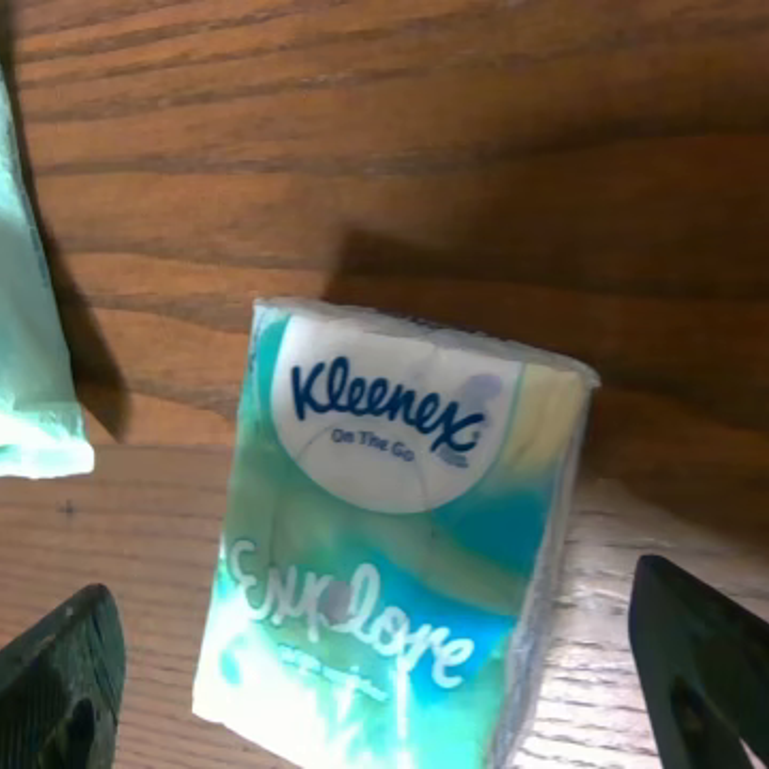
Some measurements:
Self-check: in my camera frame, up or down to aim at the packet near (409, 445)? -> Head up to aim at the packet near (409, 445).
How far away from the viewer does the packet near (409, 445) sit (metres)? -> The packet near (409, 445) sits about 0.097m away.
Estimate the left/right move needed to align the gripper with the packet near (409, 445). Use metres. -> About 0.007m to the right.
